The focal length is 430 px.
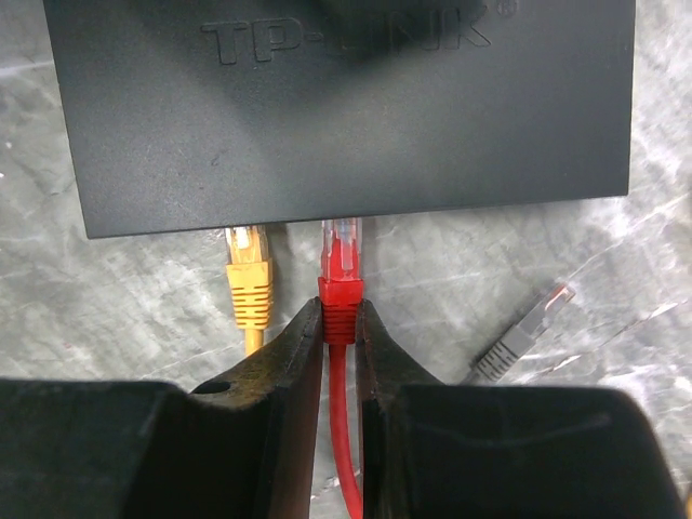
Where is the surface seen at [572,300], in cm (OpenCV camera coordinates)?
(8.0, 1.6, 15.6)

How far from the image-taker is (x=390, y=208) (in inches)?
4.81

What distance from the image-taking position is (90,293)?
0.489 ft

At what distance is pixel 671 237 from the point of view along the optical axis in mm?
153

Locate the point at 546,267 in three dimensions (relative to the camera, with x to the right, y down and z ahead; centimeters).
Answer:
(6.9, 0.4, 15.3)

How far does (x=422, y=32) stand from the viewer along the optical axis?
11.4 centimetres

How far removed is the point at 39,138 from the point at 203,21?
74mm

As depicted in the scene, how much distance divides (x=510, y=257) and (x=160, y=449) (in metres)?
0.139

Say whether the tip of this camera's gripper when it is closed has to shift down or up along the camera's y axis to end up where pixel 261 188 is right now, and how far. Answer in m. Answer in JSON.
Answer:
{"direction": "up", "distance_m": 0.038}

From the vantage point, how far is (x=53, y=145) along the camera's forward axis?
140 millimetres

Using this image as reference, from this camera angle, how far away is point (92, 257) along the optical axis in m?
0.147

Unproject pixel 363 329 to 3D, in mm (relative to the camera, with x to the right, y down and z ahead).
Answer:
(3, 19, 112)

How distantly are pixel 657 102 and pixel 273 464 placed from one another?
16.5cm

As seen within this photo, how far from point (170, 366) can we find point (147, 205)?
6.5 cm

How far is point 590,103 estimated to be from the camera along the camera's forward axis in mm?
119

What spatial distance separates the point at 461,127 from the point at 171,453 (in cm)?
10.8

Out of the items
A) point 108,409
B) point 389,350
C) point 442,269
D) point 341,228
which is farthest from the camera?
point 442,269

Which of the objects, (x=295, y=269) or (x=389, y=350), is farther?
(x=295, y=269)

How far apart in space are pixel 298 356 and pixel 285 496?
0.028 metres

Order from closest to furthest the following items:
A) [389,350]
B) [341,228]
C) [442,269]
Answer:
[389,350] < [341,228] < [442,269]

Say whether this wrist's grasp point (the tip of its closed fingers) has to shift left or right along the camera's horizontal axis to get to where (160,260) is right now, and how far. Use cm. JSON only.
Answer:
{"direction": "left", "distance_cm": 6.2}

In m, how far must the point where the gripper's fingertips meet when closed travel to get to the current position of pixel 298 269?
0.020

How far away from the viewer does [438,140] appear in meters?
0.119

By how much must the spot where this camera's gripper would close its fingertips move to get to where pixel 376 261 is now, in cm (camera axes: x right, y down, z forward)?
(1.3, -1.7, 0.1)

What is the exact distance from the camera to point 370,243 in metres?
0.149

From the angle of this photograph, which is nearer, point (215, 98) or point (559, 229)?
point (215, 98)
